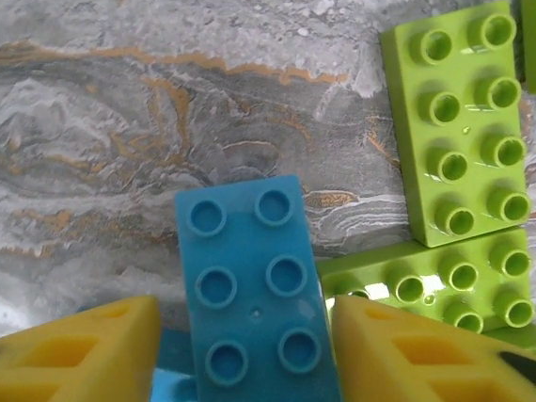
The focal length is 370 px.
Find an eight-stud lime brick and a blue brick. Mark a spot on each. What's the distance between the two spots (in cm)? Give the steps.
Eight-stud lime brick: at (461, 130), depth: about 10.3 cm
Blue brick: at (254, 280), depth: about 8.5 cm
Gap in the image plane: about 6.9 cm
Depth gap = 10.3 - 8.5 = 1.8 cm
Total distance = sqrt(gap in the image plane^2 + depth gap^2) = sqrt(6.9^2 + 1.8^2) = 7.1 cm
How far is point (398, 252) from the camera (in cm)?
11.1
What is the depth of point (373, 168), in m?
0.11
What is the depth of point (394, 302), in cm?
10.9
